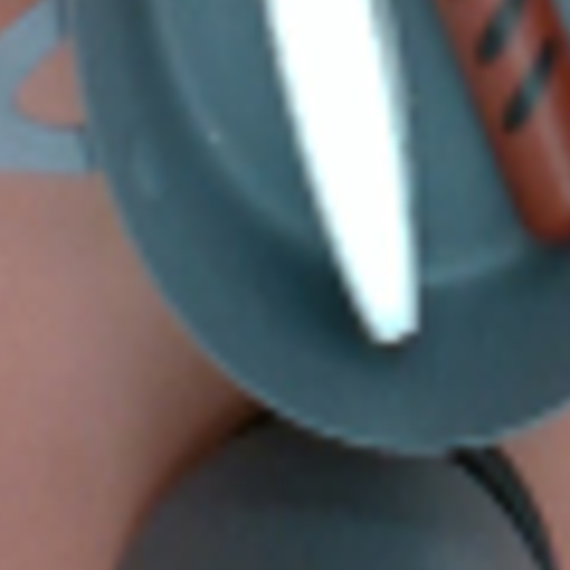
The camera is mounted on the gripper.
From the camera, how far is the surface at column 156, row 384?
265 mm
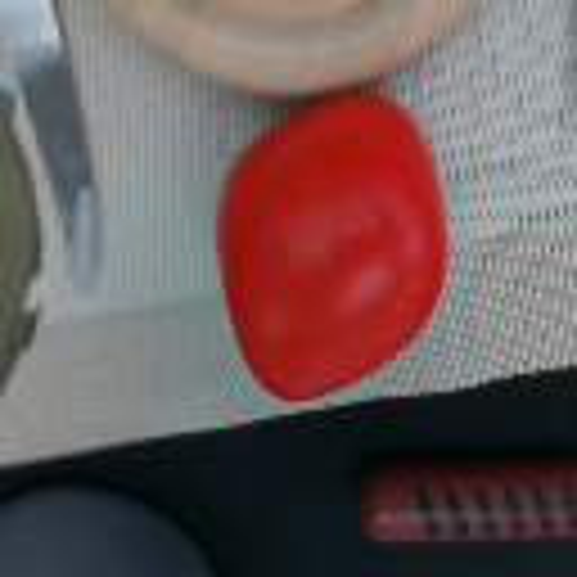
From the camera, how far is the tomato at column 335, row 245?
123 mm
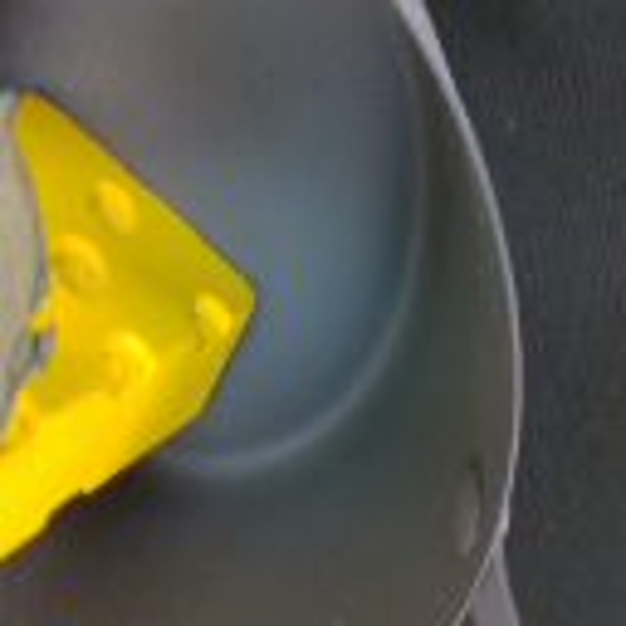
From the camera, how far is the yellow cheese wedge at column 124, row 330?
108 mm
